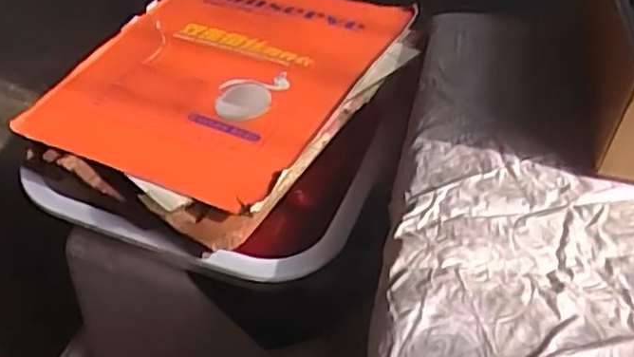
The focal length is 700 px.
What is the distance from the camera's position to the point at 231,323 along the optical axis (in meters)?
0.57

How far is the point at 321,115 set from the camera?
0.56 meters

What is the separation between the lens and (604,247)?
0.46m

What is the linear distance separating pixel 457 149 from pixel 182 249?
0.22 m

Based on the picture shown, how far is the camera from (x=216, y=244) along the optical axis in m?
0.51

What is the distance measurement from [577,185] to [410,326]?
17.0cm

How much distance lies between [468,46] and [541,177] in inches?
6.67

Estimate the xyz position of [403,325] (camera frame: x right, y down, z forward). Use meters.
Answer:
(0.051, 0.087, 0.415)

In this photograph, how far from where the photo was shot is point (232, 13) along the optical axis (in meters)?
0.71

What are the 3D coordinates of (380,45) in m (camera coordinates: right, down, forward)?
(0.056, -0.120, 0.648)

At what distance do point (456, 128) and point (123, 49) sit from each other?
1.048 feet

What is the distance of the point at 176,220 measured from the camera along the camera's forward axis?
50.6cm

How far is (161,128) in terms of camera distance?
1.853ft

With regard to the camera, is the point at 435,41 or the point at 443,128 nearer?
the point at 443,128

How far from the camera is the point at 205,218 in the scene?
1.680 feet

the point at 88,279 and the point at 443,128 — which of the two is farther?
the point at 88,279

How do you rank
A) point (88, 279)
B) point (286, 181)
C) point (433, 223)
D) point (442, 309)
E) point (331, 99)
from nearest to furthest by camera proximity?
point (442, 309) < point (433, 223) < point (286, 181) < point (331, 99) < point (88, 279)

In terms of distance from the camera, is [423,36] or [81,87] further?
[423,36]

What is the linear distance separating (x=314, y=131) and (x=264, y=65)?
0.11 m

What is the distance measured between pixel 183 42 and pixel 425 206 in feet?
1.00

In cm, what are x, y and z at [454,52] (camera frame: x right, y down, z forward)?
(11.6, -10.7, 61.9)

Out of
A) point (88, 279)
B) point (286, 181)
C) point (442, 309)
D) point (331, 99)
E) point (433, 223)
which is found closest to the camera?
point (442, 309)

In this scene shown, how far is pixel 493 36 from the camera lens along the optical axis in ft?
2.09
